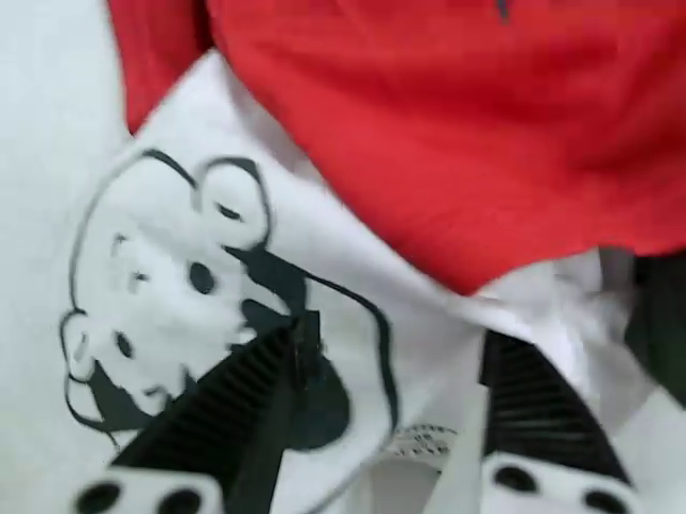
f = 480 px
Q: Which of these two is further from the camera: pixel x=541, y=371, pixel x=679, y=468?
A: pixel x=679, y=468
Q: From this vantage point, how far off is pixel x=568, y=497? Round it.
A: ~7 cm
Q: What is the distance between the camera and pixel x=92, y=87? Round it.
A: ~24 cm
Q: Is pixel x=89, y=89 less than 36 cm away from where the picture was taken? True or false?
A: true
Q: Straight-line distance, pixel x=124, y=117 to pixel x=541, y=371? Round it.
A: ~21 cm
Q: Pixel x=124, y=117 — depth? Round it.
A: ~23 cm
Q: What is the distance between the camera and pixel x=407, y=472? Round it.
A: ~22 cm
Q: From pixel x=92, y=87, how far is pixel x=407, y=472? Round it.
A: ~24 cm
